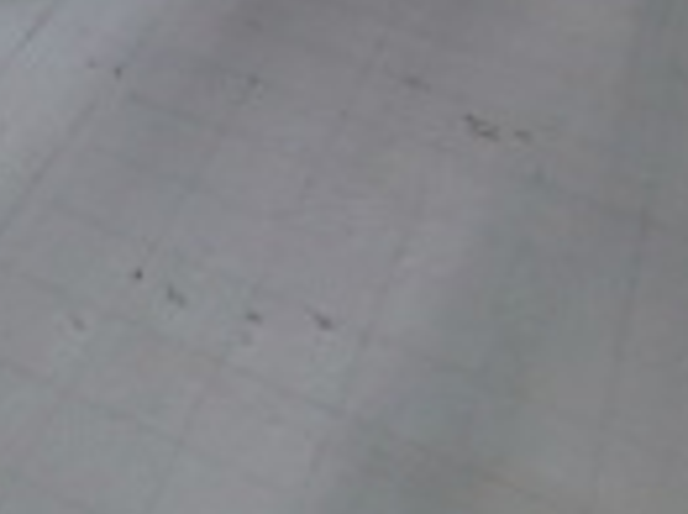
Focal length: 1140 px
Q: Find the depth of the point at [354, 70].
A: 29.0 centimetres.
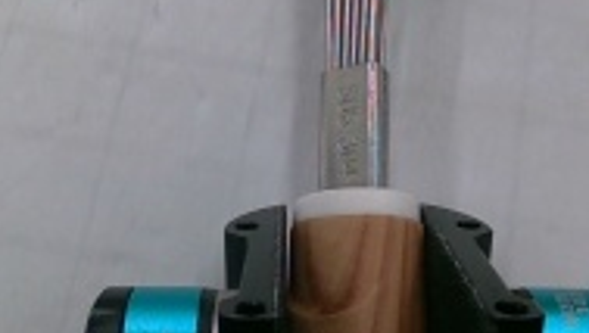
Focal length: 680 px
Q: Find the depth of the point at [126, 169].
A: 11.9 centimetres.
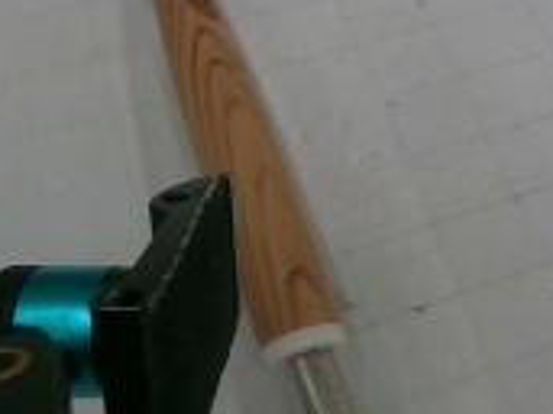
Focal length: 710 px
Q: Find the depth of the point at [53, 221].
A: 18.9 centimetres.
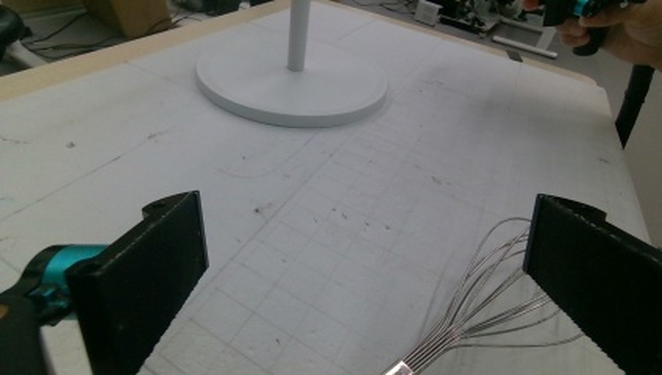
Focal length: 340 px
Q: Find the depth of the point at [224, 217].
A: 22.0 centimetres.
